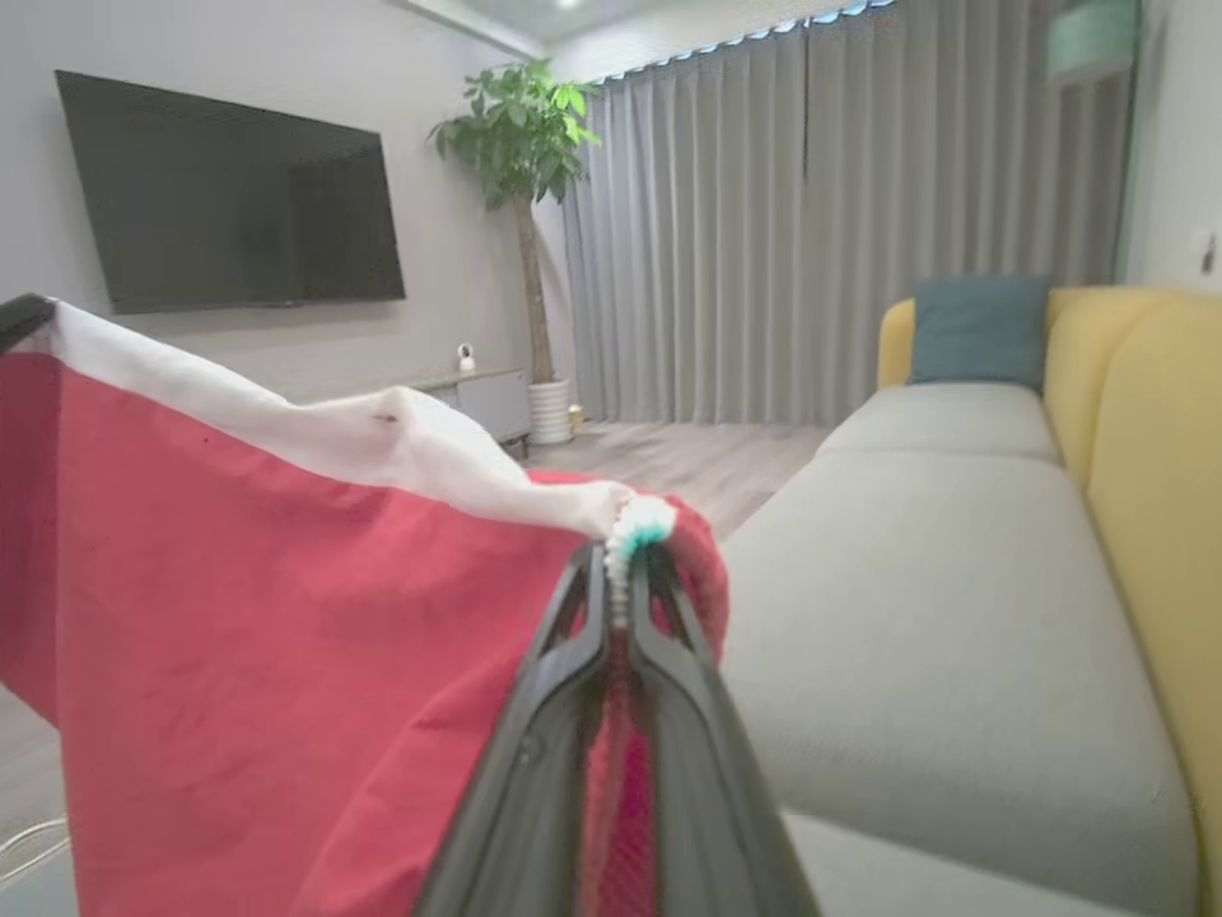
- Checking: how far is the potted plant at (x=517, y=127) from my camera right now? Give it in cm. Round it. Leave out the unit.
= 311
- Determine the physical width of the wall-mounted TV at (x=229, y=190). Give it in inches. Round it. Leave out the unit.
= 29
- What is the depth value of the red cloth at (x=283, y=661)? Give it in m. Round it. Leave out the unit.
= 0.18
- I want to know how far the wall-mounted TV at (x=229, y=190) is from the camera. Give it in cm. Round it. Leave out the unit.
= 225
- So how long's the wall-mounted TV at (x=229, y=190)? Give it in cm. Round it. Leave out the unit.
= 122
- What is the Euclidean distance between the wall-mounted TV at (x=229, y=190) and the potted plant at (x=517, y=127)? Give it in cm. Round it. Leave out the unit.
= 147
